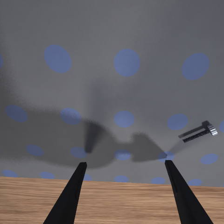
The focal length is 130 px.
Taking 40 mm as the threshold, is the bolt located at (209, 130) beyond it from the camera?
Answer: yes
Find the depth of the surface at (133, 186). Roughly is fine.
Answer: 163 mm
I'd like the distance from the camera to the surface at (101, 54). Roughly is fine.
Answer: 83 mm
Can you measure the surface at (101, 54) to the bolt located at (209, 130)? Roughly is fine.
Answer: 102 mm
Measure how far the surface at (133, 186) and the surface at (13, 22) are from each other. Roughly is fine.
Answer: 189 mm
Relative to the camera, is the surface at (113, 149) nearer than the surface at (117, 101)?
Answer: no
Tell me: the surface at (38, 200) or the surface at (13, 22), which is nearer the camera?
Answer: the surface at (13, 22)
Looking at this photo, what's the depth of the surface at (77, 94)? Roughly is fine.
Answer: 100 mm
